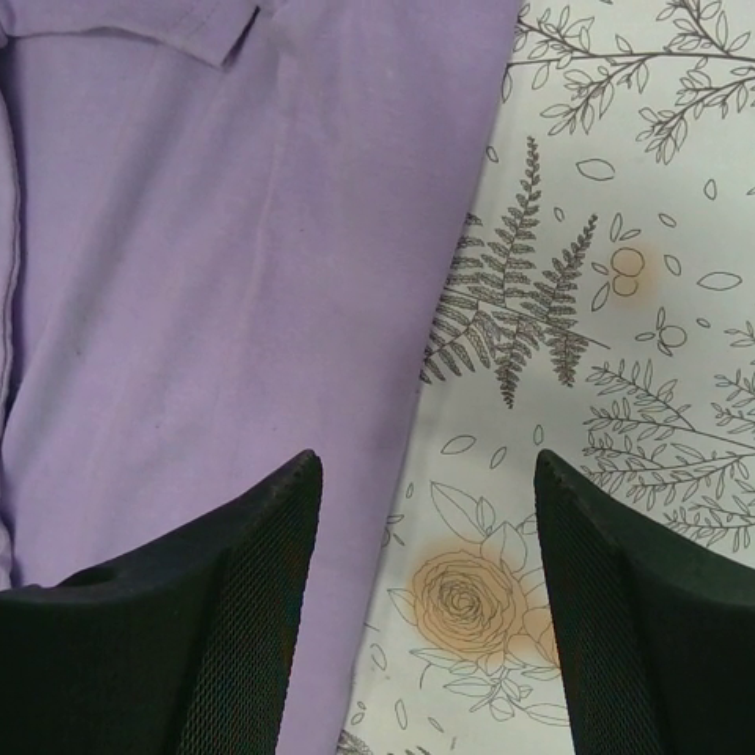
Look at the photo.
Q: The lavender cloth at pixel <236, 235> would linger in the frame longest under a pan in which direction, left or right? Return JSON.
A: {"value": "left"}
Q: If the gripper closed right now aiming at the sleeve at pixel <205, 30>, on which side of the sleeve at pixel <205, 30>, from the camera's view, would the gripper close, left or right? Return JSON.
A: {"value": "right"}
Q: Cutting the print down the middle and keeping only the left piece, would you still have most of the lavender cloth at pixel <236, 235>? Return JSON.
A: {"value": "yes"}
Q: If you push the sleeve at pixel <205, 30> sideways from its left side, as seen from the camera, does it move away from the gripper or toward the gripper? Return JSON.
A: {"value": "toward the gripper"}
